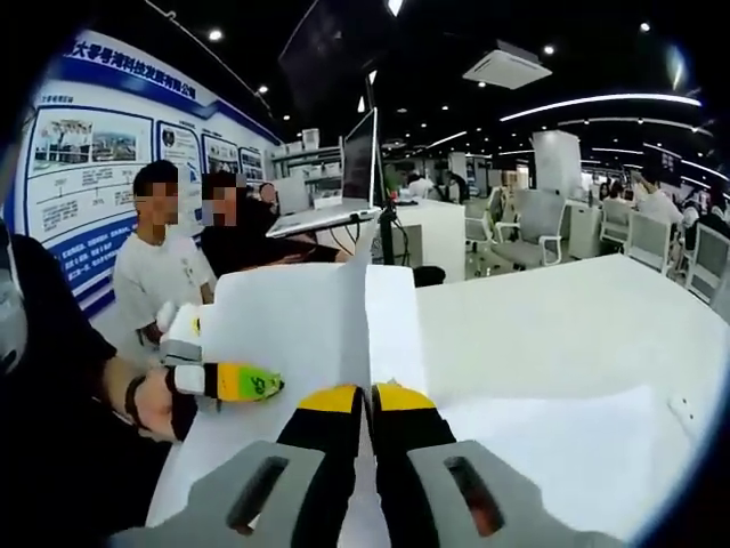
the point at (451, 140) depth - 4.7 meters
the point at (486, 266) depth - 2.5 meters
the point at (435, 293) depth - 0.4 meters
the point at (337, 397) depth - 0.1 meters
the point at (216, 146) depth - 2.2 meters
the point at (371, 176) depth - 0.5 meters
